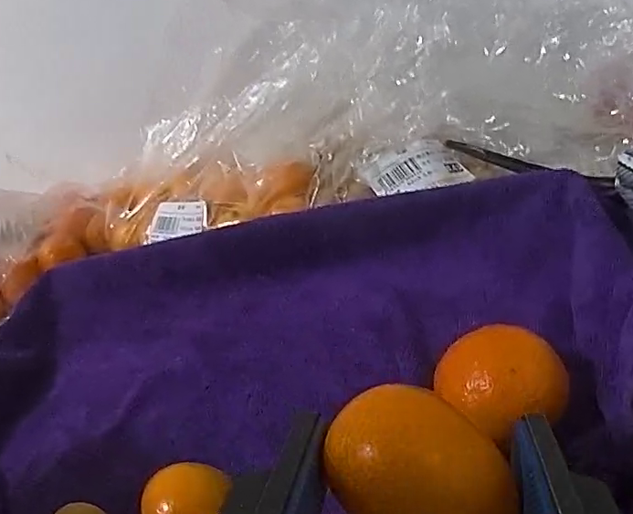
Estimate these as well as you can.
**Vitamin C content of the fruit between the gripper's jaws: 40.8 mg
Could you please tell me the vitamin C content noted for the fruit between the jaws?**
The noted vitamin C content is 40.8 mg.

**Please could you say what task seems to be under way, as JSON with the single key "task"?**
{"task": "picking up a piece of fruit with a gripper"}

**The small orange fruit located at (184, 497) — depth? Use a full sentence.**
The small orange fruit located at (184, 497) has a depth from the camera of 164mm.

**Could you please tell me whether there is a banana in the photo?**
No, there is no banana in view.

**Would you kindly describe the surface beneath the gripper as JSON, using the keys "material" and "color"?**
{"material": "cloth", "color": "purple"}

